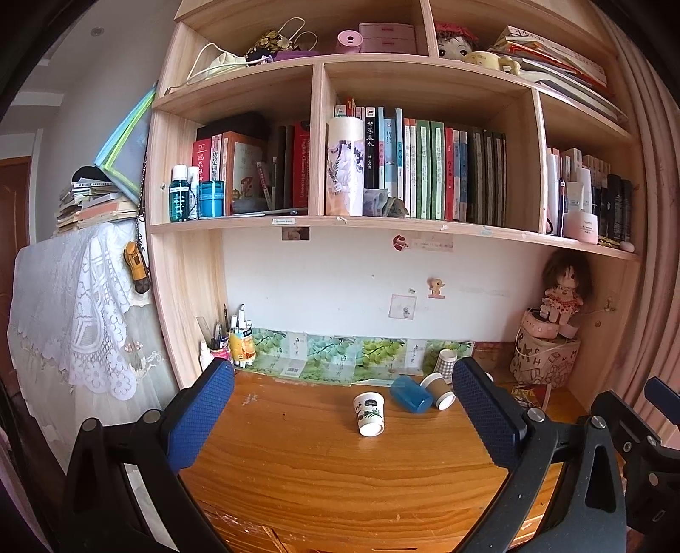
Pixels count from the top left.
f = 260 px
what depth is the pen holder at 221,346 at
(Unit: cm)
around 66.1 cm

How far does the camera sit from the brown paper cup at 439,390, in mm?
around 578 mm

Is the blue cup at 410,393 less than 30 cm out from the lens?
no

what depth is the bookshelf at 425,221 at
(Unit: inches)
around 14.6 in

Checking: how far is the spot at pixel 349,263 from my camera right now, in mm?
around 713 mm

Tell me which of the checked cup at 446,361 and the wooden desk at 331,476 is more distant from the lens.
the checked cup

